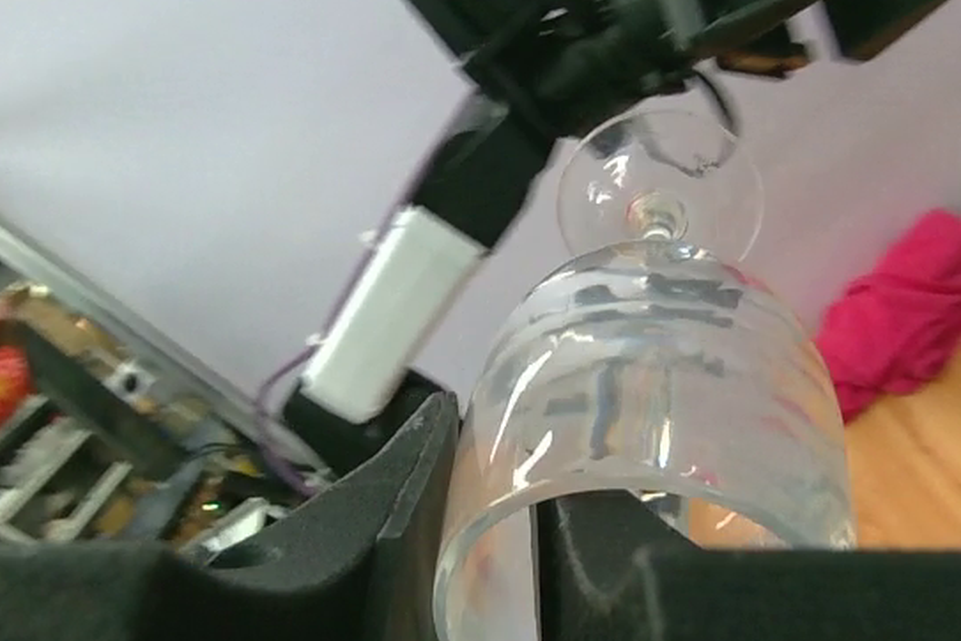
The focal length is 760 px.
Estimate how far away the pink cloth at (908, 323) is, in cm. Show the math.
Actual size ≈ 11.9 cm
Edge pixels: (863, 278), (945, 360)
Size in pixels = √((945 - 863)² + (360 - 278)²) = 116 px
Distance from the camera = focal length · actual size / size in pixels = 760 · 11.9 / 116 = 78.0 cm
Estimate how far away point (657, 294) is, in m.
0.126
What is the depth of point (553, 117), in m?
0.379
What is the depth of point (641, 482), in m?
0.092
